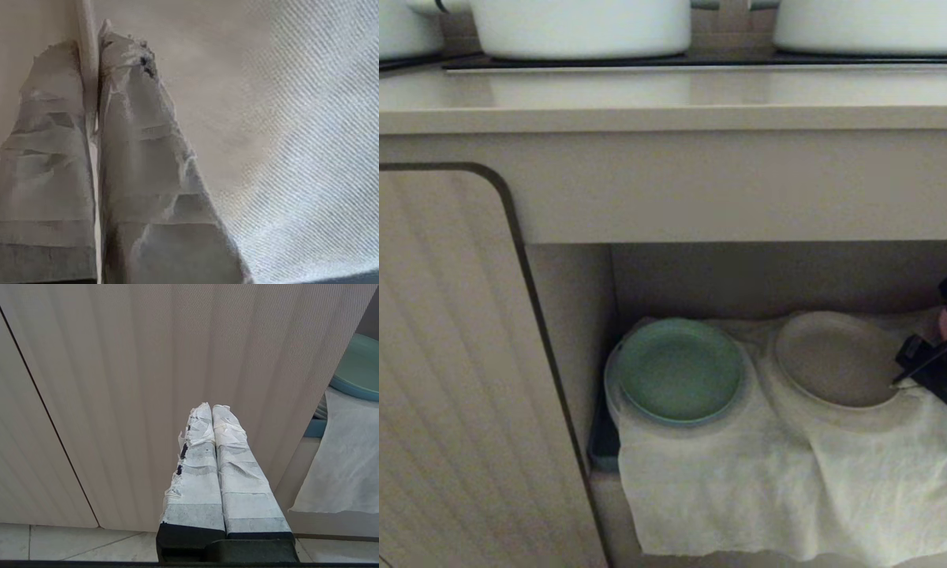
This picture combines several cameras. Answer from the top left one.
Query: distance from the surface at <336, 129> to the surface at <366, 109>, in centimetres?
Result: about 1.1 centimetres
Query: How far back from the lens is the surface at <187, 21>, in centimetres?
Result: about 17.3 centimetres
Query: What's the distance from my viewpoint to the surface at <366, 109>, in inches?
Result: about 7.6 inches
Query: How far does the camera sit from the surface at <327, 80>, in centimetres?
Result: about 18.7 centimetres
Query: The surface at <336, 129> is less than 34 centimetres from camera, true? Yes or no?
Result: yes
